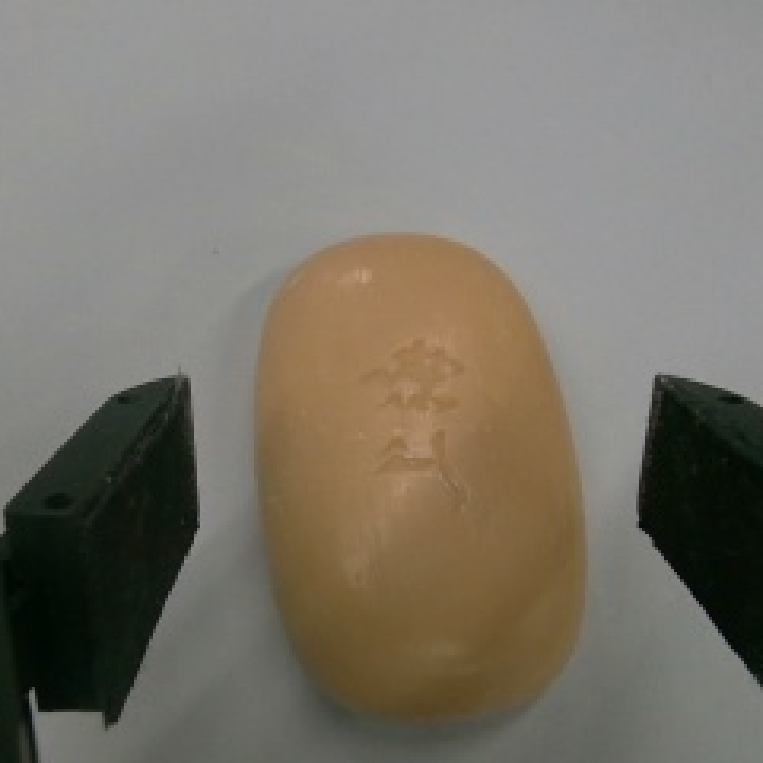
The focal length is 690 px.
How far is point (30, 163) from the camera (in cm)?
17.1
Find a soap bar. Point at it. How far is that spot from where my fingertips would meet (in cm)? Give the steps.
Where the fingertips would meet: pixel (405, 427), depth ≈ 11.4 cm
Soap bar: pixel (414, 478), depth ≈ 11.7 cm
Forward = object depth - fingertip depth = 11.7 - 11.4 = 0.3 cm
Right of the fingertips ≈ 0.2 cm
Down from the fingertips ≈ 0.9 cm
Straight-line distance = √(forward² + right² + down²) = √(0.3² + 0.2² + 0.9²) = 1.0 cm
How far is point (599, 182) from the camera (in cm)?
17.4
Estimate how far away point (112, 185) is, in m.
0.17
